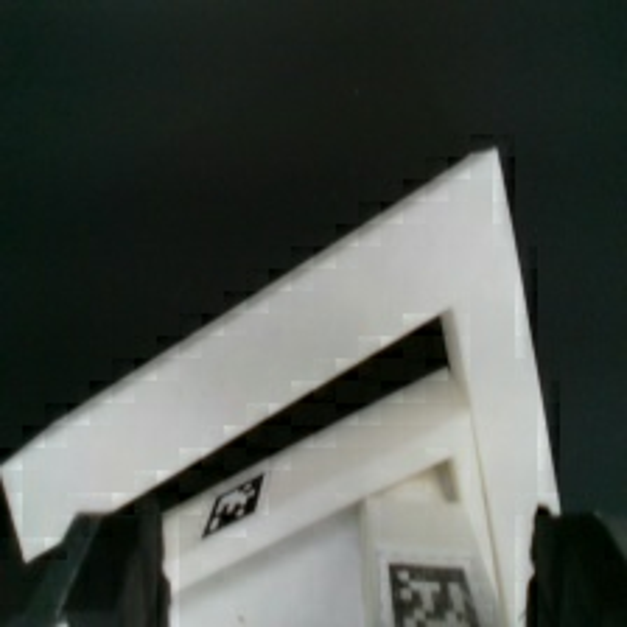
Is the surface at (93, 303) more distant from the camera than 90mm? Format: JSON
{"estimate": true}
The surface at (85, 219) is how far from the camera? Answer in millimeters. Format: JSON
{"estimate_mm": 169}
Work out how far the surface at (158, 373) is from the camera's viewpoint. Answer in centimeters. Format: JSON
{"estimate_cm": 14.3}
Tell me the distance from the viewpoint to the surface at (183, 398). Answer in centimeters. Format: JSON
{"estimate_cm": 14.4}
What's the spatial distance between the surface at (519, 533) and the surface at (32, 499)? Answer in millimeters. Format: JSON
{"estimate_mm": 161}
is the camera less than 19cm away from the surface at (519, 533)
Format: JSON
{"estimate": true}
